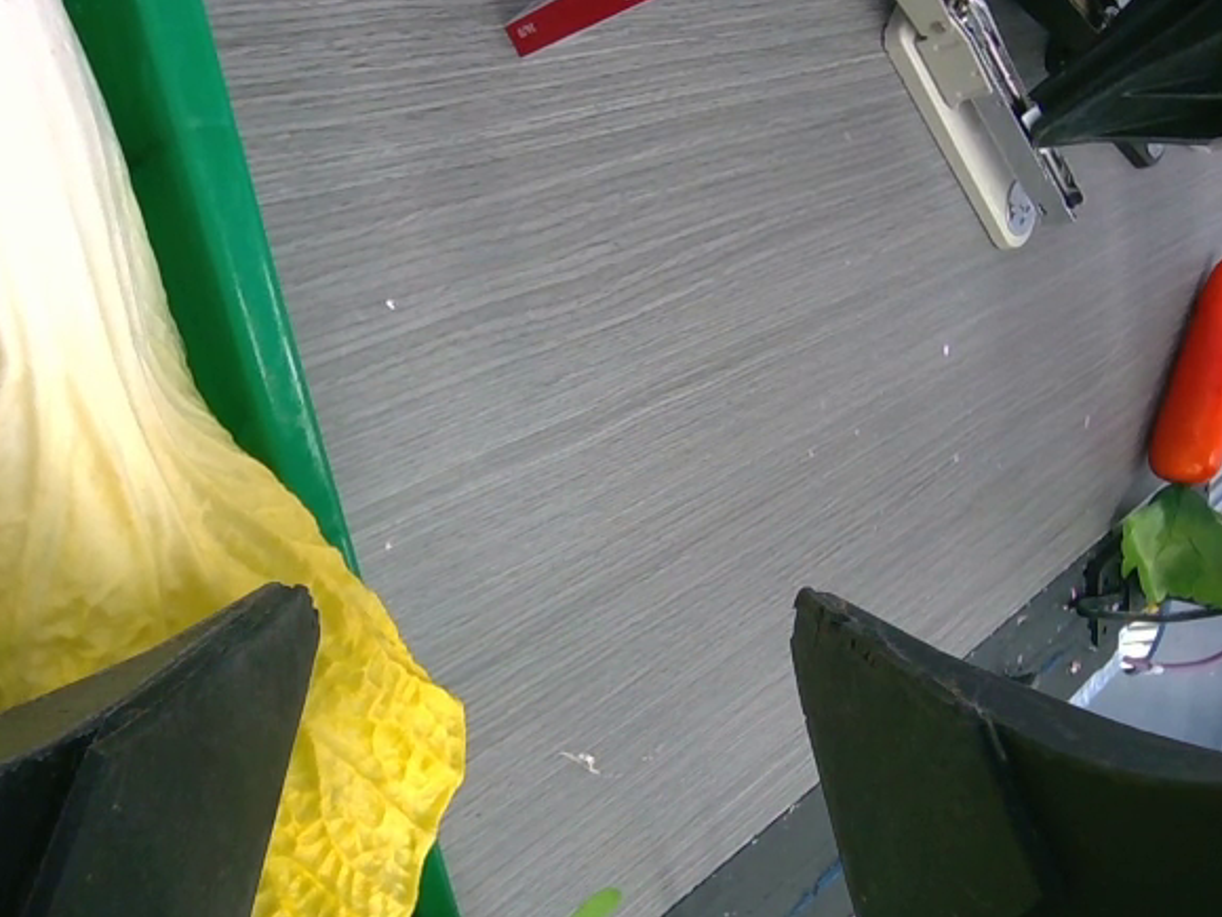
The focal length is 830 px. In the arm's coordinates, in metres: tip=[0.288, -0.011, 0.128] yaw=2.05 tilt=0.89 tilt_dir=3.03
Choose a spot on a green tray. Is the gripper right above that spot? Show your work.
Green tray: at (148, 41)
Going straight down, the gripper lands at: (325, 509)
Offset right in the picture ≈ -0.051 m
Offset up in the picture ≈ 0.099 m
Picture right, in the arm's axes = (cos(yaw), sin(yaw)) = (cos(2.05), sin(2.05)) = (-0.461, 0.887)
Picture up, in the arm's axes = (-sin(yaw), cos(yaw)) = (-0.887, -0.461)
Move = offset right × picture right + offset up × picture up = -0.051 × (-0.461, 0.887) + 0.099 × (-0.887, -0.461) = (-0.064, -0.091) m
Target = tip + move = (0.288, -0.011) + (-0.064, -0.091) = (0.224, -0.102) m
Length of the move = √((-0.064)² + (-0.091)²) = 0.111 m
Lined up (within 0.02 m)? 0.111 ≥ 0.02, so no
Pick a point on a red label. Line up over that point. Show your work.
Red label: at (531, 36)
Going straight down, the gripper lands at: (325, 509)
Offset right in the picture ≈ 0.063 m
Offset up in the picture ≈ 0.138 m
Picture right, in the arm's axes = (cos(yaw), sin(yaw)) = (cos(2.05), sin(2.05)) = (-0.461, 0.887)
Picture up, in the arm's axes = (-sin(yaw), cos(yaw)) = (-0.887, -0.461)
Move = offset right × picture right + offset up × picture up = 0.063 × (-0.461, 0.887) + 0.138 × (-0.887, -0.461) = (-0.151, -0.008) m
Target = tip + move = (0.288, -0.011) + (-0.151, -0.008) = (0.137, -0.019) m
Length of the move = √((-0.151)² + (-0.008)²) = 0.151 m
Lined up already (within 0.02 m)? 0.151 ≥ 0.02, so no
